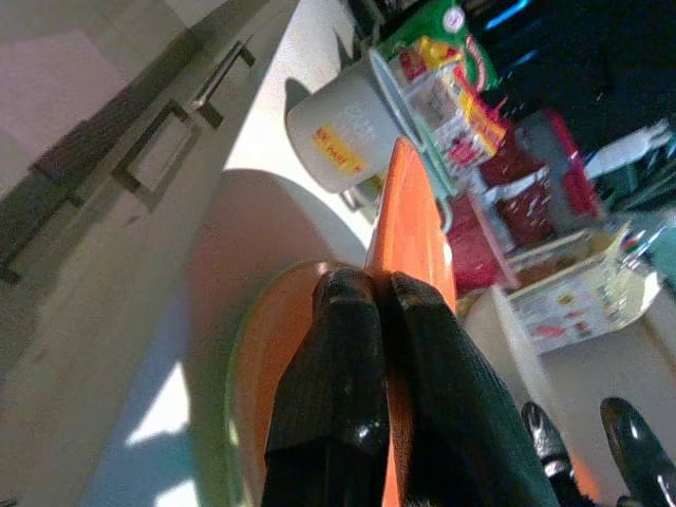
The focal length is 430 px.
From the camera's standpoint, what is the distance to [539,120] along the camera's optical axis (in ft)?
1.990

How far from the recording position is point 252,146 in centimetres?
27.0

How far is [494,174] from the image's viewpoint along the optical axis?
21.11 inches

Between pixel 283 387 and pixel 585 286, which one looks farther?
pixel 585 286

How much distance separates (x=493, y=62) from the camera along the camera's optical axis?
589 millimetres

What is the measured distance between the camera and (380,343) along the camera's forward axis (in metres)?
0.070

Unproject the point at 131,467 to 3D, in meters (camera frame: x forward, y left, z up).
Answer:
(0.123, 0.061, -0.062)

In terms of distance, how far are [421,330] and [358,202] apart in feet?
1.012

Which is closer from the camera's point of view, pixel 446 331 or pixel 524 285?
pixel 446 331

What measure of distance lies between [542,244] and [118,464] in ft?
1.853

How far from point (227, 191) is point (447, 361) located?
182mm

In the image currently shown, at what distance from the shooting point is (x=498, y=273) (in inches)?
18.81

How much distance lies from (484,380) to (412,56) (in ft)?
1.523

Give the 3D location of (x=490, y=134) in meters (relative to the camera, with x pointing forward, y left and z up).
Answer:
(0.504, -0.176, 0.142)

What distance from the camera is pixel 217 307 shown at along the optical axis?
0.590ft

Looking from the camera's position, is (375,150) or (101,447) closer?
(101,447)

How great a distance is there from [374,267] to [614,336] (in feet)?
2.178

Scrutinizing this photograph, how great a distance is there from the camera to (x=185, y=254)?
180 millimetres

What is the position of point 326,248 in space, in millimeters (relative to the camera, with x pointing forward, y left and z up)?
(298, 11, 4)

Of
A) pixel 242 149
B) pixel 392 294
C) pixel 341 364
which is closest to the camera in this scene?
pixel 341 364

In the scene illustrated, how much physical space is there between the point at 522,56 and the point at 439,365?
0.635 m

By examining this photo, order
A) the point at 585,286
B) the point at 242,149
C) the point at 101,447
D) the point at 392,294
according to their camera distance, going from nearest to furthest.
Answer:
1. the point at 392,294
2. the point at 101,447
3. the point at 242,149
4. the point at 585,286

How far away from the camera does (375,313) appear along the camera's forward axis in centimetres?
7.5
